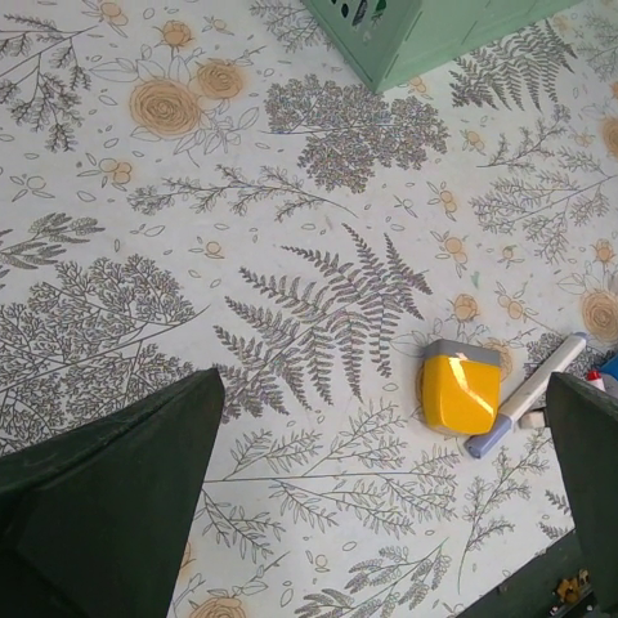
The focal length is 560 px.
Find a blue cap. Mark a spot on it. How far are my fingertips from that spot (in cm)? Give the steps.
Where the fingertips would meet: pixel (381, 385), depth ≈ 14.9 cm
Blue cap: pixel (480, 443), depth ≈ 33.1 cm
Forward = object depth - fingertip depth = 33.1 - 14.9 = 18.2 cm
Right of the fingertips ≈ 5.7 cm
Down from the fingertips ≈ 5.8 cm
Total distance = √(forward² + right² + down²) = √(18.2² + 5.7² + 5.8²) = 19.9 cm
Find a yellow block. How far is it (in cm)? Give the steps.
Position in the image: (461, 370)
Opposite edges: (461, 344), (461, 434)
Apparent span = 434 - 344 = 90 px
Real span ≈ 5.2 cm
Depth = focal length · real span / apparent span = 560 · 5.2 / 90 = 32.4 cm
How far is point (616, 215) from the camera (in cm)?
44.5
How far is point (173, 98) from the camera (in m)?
0.331
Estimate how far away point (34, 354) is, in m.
0.264
